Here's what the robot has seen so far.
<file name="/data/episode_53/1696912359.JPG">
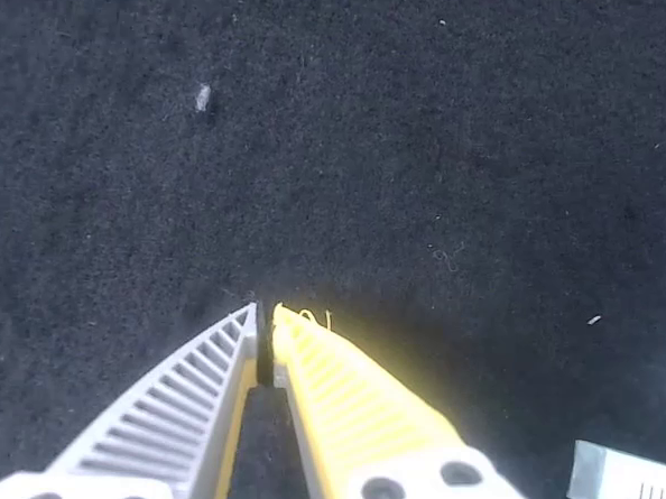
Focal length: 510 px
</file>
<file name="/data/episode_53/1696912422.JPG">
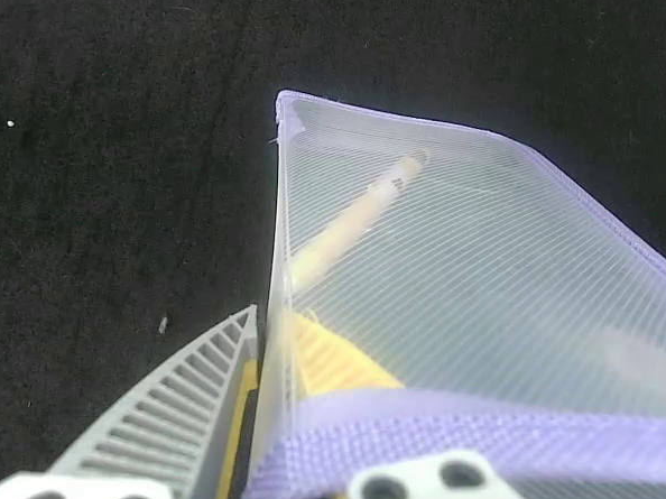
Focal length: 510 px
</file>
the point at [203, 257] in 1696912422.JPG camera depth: 27.4 cm.
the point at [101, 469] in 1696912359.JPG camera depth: 8.2 cm.
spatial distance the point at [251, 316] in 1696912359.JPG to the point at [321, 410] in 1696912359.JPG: 4.4 cm.
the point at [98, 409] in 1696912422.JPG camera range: 26.9 cm.
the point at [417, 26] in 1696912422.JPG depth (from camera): 28.7 cm.
